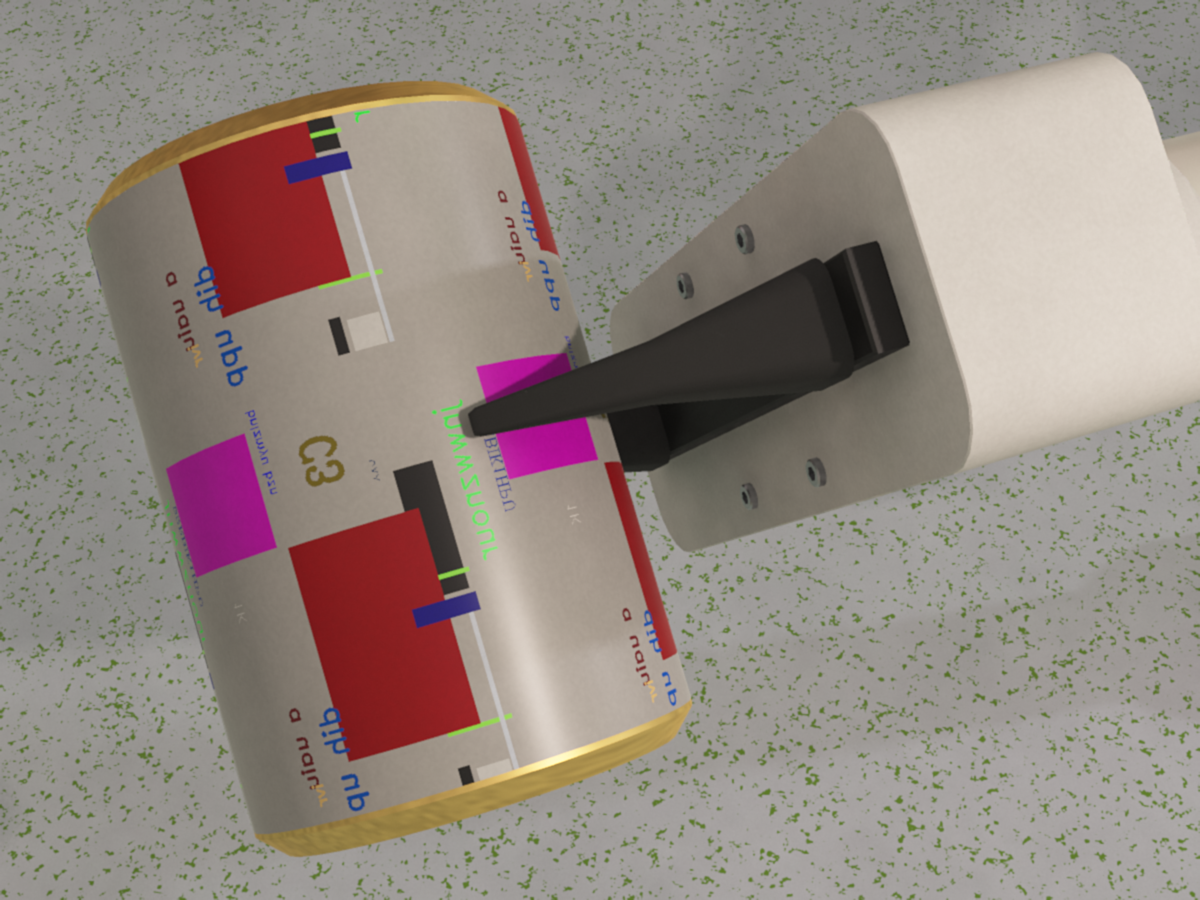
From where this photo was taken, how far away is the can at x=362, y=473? 26.4 centimeters.
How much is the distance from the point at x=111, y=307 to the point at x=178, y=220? 2.6 centimeters.
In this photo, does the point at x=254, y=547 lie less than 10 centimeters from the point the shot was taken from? No.
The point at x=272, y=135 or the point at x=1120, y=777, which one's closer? The point at x=272, y=135.
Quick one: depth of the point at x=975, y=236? 25.1 centimeters.
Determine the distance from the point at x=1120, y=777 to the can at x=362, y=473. 37.4 centimeters.
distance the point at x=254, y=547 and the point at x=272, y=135 6.1 centimeters.
